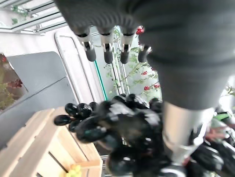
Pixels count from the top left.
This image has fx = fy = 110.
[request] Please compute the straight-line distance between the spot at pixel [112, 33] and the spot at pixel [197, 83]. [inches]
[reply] About 4.8 inches.
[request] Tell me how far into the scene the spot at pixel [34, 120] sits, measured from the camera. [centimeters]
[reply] 37.6 centimeters.
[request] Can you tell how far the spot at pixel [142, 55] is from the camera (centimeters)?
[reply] Depth: 15.7 centimeters.
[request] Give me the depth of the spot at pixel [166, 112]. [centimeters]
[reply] About 7.2 centimeters from the camera.
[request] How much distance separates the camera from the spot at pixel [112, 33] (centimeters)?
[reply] It's about 14.1 centimeters away.
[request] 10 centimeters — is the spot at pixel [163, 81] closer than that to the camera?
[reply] Yes
